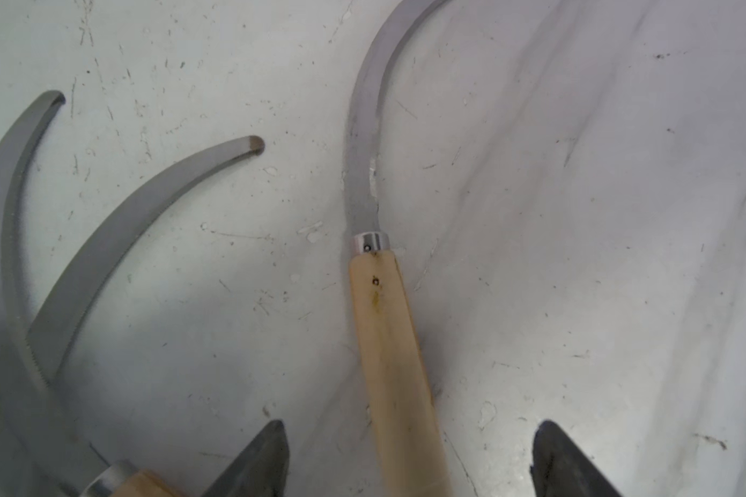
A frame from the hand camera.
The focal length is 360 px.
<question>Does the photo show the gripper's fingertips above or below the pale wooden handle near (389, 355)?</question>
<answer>below</answer>
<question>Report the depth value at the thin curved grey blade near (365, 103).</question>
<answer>roughly 7.1 inches</answer>
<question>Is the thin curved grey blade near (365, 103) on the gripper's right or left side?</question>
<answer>left</answer>
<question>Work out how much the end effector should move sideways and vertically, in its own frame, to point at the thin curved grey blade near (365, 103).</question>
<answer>left 1.0 inches, up 2.4 inches</answer>
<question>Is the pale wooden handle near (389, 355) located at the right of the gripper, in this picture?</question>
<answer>no</answer>
